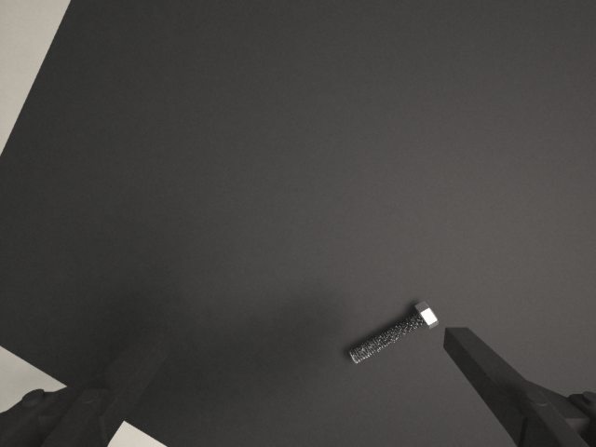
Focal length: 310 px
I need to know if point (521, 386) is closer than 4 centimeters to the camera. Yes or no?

no

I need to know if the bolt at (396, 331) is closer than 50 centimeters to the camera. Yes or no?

yes

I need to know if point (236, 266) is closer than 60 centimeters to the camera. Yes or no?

yes

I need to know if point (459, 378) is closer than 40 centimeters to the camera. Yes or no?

yes

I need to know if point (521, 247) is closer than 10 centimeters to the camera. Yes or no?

no

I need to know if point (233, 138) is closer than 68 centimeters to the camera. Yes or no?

yes

